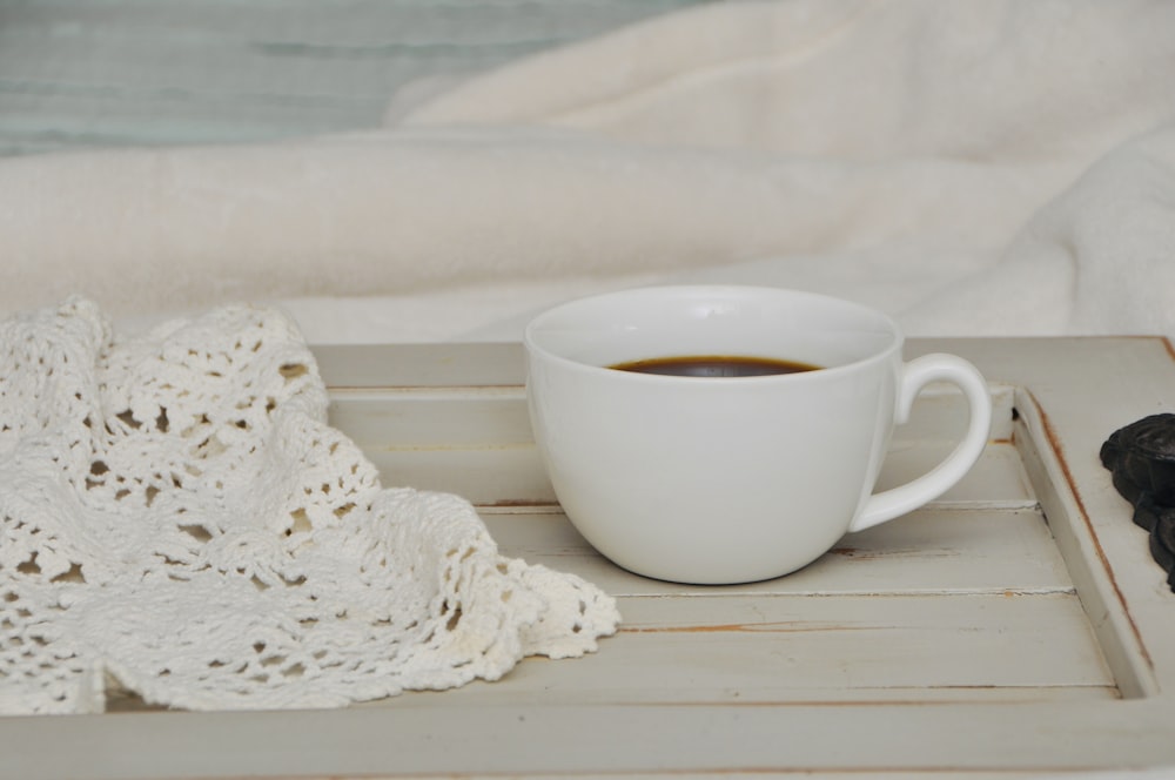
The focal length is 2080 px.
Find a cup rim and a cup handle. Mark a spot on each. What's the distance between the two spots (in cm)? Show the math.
Cup rim: pixel (703, 291), depth ≈ 64.7 cm
Cup handle: pixel (954, 459), depth ≈ 60.5 cm
Gap in the image plane ≈ 8.7 cm
Depth gap = 64.7 - 60.5 = 4.2 cm
Straight-line distance = √(gap in the image plane² + depth gap²) = √(8.7² + 4.2²) = 9.7 cm
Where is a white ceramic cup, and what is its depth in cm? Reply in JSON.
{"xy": [729, 430], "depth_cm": 56.4}
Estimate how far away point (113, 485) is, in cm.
65.1
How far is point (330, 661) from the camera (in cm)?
55.1
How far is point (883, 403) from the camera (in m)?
0.585
